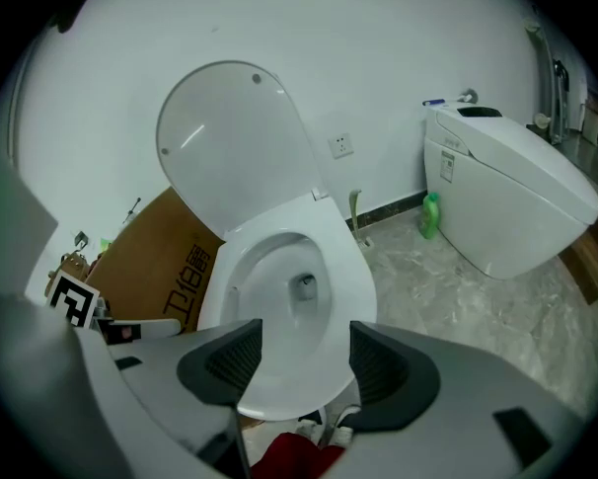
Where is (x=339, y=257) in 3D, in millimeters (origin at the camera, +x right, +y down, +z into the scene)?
(68, 29, 240)

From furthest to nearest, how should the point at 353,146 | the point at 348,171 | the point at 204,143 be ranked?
the point at 348,171
the point at 353,146
the point at 204,143

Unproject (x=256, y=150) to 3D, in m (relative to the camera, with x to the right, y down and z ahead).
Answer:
(-0.096, -0.200, 0.302)

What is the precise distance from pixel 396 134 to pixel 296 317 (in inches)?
30.76

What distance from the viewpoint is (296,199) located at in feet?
1.24

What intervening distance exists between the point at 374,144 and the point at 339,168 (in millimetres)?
175

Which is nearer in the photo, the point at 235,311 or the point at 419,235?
the point at 235,311

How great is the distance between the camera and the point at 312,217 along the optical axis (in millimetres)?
329

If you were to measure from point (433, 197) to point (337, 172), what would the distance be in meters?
0.40

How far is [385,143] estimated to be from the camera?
0.51 meters

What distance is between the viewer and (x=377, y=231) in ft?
2.38

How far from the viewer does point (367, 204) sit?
2.275 ft

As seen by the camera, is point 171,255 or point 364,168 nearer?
point 171,255

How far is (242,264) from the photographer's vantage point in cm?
36.9

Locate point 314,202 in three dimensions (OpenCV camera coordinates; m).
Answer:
(0.037, -0.088, 0.351)

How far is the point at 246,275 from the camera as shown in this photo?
1.331ft

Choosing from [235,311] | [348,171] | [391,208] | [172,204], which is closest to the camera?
[235,311]

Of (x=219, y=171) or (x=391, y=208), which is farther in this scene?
(x=391, y=208)

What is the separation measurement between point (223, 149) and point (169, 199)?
28.5cm

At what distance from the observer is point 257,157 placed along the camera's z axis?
12.28 inches

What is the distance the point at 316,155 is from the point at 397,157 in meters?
0.36

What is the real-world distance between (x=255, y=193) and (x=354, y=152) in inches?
17.23

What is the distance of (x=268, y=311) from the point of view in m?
0.40
